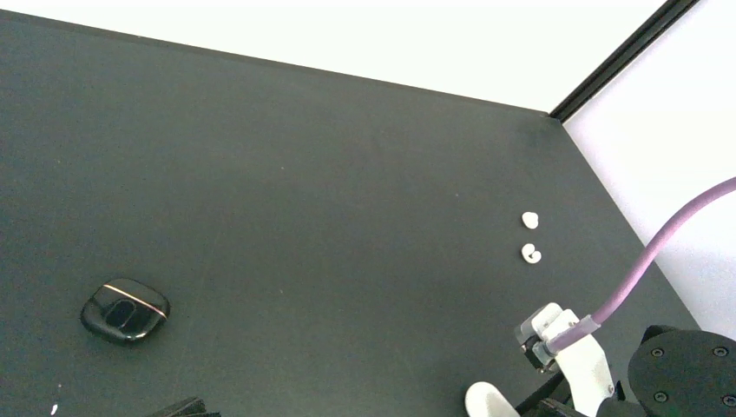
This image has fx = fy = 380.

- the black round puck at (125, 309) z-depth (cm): 27.4
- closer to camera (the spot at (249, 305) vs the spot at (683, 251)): spot at (249, 305)
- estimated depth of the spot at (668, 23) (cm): 67.7
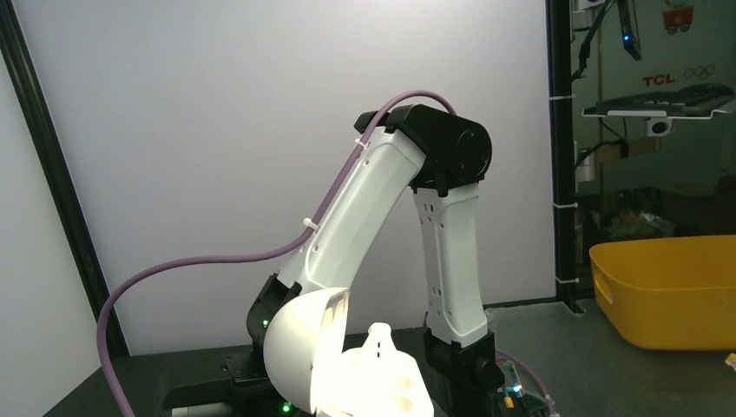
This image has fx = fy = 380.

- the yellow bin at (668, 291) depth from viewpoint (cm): 55.0
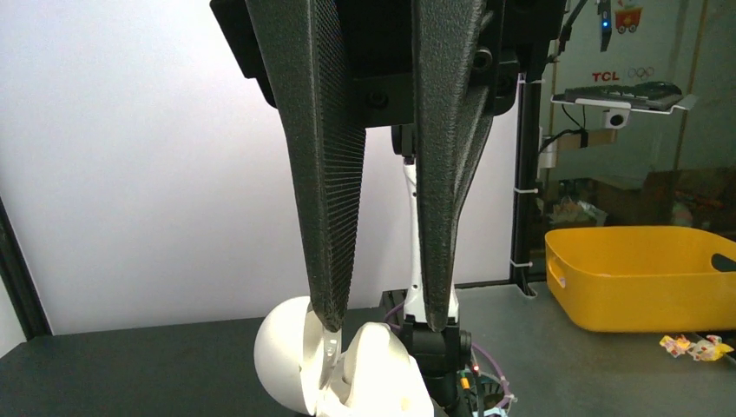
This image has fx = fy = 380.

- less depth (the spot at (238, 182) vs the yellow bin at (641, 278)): yellow bin at (641, 278)
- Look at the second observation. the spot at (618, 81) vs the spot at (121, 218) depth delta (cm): 148.2
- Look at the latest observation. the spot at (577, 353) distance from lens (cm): 58.9
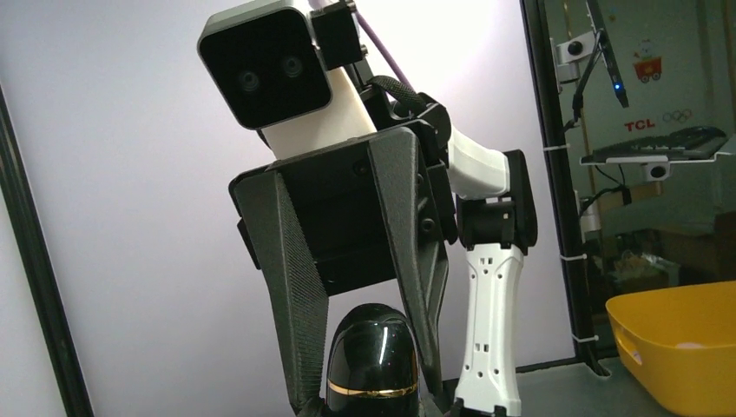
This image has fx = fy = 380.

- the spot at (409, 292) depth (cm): 12.9
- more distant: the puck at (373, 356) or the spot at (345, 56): spot at (345, 56)
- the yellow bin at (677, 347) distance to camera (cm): 50.8
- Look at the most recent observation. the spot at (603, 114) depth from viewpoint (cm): 230.3
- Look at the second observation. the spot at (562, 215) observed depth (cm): 73.6
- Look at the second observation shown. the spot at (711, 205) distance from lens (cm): 254.1
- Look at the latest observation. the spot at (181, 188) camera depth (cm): 72.5
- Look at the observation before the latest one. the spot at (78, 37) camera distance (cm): 63.2
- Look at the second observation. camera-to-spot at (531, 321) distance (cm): 72.7
